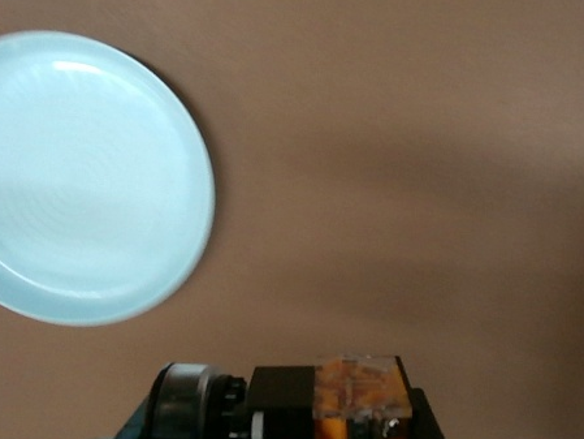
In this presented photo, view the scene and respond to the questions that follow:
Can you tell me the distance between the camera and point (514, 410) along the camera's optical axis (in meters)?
0.39

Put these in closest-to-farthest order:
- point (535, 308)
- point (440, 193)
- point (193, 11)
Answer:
point (193, 11)
point (440, 193)
point (535, 308)

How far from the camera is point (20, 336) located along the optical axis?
1.201 ft

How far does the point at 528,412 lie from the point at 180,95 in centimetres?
35.6

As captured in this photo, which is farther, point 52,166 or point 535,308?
point 535,308

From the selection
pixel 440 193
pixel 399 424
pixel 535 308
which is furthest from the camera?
pixel 535 308

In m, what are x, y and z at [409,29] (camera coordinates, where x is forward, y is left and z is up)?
(0.319, -0.075, 0.121)

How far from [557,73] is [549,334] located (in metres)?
0.19

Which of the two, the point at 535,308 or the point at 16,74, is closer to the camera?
the point at 16,74

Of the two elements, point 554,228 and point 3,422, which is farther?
point 3,422

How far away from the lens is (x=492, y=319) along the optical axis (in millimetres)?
370

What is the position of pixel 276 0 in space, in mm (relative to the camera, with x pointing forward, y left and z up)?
(314, 9, 135)

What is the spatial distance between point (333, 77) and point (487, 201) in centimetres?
13.7

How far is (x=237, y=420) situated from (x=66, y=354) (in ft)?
0.96

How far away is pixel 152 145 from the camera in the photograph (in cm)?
32.8

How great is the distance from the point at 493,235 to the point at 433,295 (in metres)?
0.06

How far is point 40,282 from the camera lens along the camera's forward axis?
0.35m

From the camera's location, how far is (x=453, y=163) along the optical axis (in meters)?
0.34

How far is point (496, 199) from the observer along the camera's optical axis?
34.7 centimetres

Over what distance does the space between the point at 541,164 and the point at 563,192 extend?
1.06 inches

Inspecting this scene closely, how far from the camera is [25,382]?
375 mm

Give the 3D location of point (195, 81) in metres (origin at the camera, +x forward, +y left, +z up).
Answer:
(0.325, 0.061, 0.087)

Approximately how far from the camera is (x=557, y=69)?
32.6 cm
